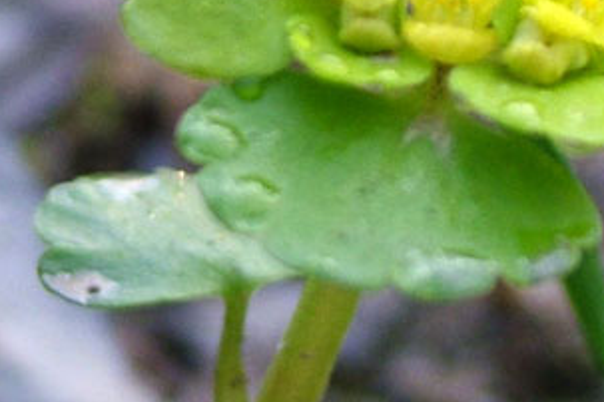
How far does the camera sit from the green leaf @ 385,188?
10.0 cm
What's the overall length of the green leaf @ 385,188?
1.7 cm
